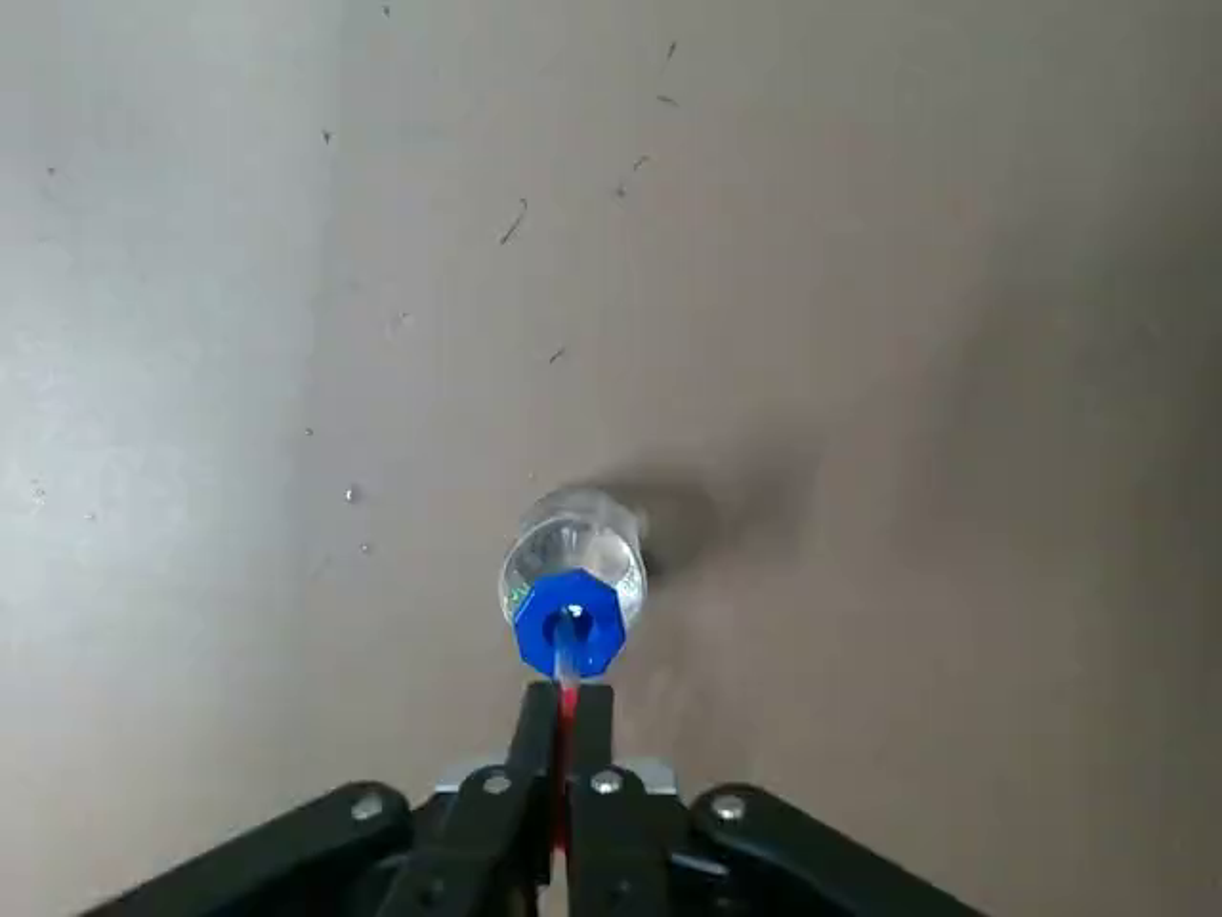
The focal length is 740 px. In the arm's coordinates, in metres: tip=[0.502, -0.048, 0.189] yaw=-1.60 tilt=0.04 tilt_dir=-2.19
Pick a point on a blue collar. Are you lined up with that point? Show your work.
Blue collar: at (569, 623)
Spot straight below the gripper: (578, 598)
Error right in the image ≈ -0.003 m
Error up in the image ≈ -0.009 m
Image right, in the arm's axes = (cos(yaw), sin(yaw)) = (cos(-1.60), sin(-1.60)) = (-0.029, -1.000)
Image up, in the arm's axes = (-sin(yaw), cos(yaw)) = (1.000, -0.029)
Move = error right * image right + error up * image up = -0.003 * (-0.029, -1.000) + (-0.009) * (1.000, -0.029) = (-0.009, 0.003) m
Target = tip + move = (0.502, -0.048) + (-0.009, 0.003) = (0.493, -0.045) m
Distance to move = sqrt((-0.009)^2 + 0.003^2) = 0.009 m
Lined up (within 0.02 m)? 0.009 < 0.02, so yes
